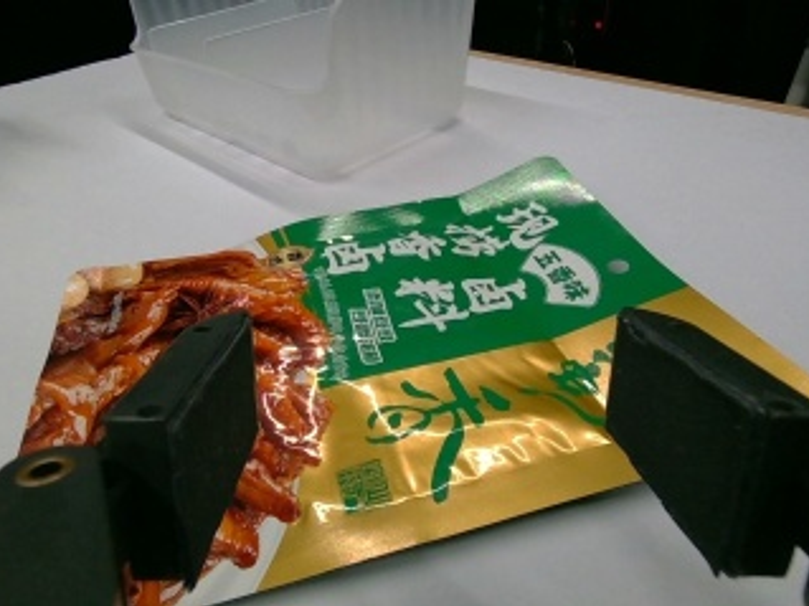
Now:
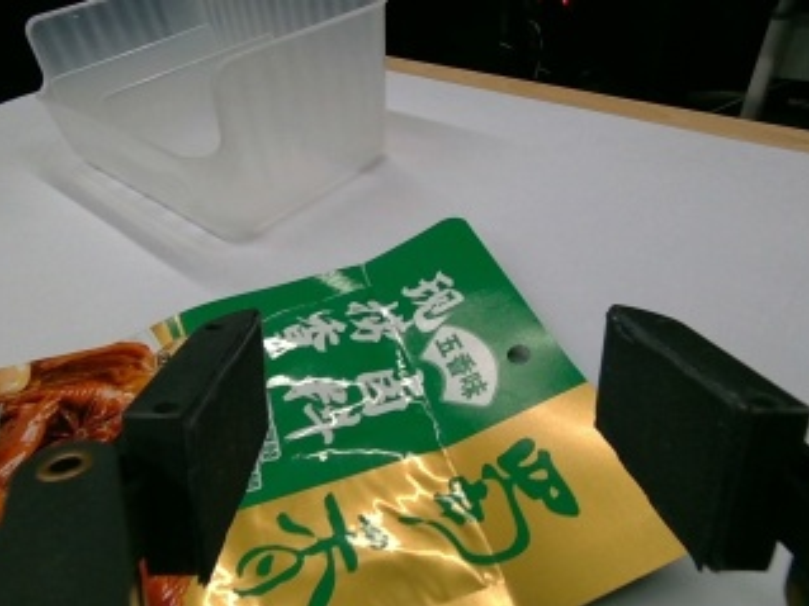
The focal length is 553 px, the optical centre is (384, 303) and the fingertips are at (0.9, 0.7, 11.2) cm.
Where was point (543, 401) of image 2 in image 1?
[646, 302]
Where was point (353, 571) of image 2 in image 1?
[480, 427]
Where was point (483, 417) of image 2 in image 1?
[587, 314]
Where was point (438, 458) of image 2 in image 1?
[548, 346]
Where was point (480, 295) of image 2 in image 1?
[575, 220]
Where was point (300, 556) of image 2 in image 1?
[427, 414]
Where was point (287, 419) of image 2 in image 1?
[400, 311]
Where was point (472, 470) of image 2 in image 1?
[584, 355]
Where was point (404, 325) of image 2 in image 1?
[501, 244]
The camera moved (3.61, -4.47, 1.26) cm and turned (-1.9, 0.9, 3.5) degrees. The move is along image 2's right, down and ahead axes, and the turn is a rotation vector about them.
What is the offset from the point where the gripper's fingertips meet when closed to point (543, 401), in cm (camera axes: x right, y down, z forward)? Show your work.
In image 1: (646, 302)
Lens distortion: small
Without the rotation = (646, 302) rotated by (1.9, -0.9, -3.5) degrees = (635, 268)
Disparity in y = 268 − 401 = -133 px
Pixels from centre = 268 − 303 = -35 px
Depth = (focal length × move down − pixels from centre × move ahead) / disparity = (553 × (-4.47) − (-35) × 1.26) / (-133) = (-2471.91 − (-44.1)) / (-133) = -2427.81 / (-133) = 18.3 cm
Right of the camera = (x − centre x) × depth / focal length = (543 − 384) × 18.3 / 553 = 5.3 cm
Down from the camera = (y − centre y) × depth / focal length = (401 − 303) × 18.3 / 553 = 3.2 cm
From the fingertips = (right, down, depth) − fingertips = (5.3, 3.2, 18.3) − (0.9, 0.7, 11.2) = (4.4, 2.5, 7.1) cm
Between the fingers? no
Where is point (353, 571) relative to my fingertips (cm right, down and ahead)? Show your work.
In image 1: (480, 427)
Lens distortion: small
Without the rotation = (480, 427) rotated by (1.9, -0.9, -3.5) degrees = (477, 402)
Disparity in y = 402 − 571 = -169 px
Pixels from centre = 402 − 303 = 99 px
Depth = (focal length × move down − pixels from centre × move ahead) / disparity = (553 × (-4.47) − 99 × 1.26) / (-169) = (-2471.91 − 124.74) / (-169) = -2596.65 / (-169) = 15.4 cm
Right of the camera = (x − centre x) × depth / focal length = (353 − 384) × 15.4 / 553 = -0.9 cm
Down from the camera = (y − centre y) × depth / focal length = (571 − 303) × 15.4 / 553 = 7.5 cm
From the fingertips = (right, down, depth) − fingertips = (-0.9, 7.5, 15.4) − (0.9, 0.7, 11.2) = (-1.8, 6.8, 4.2) cm
Between the fingers? no
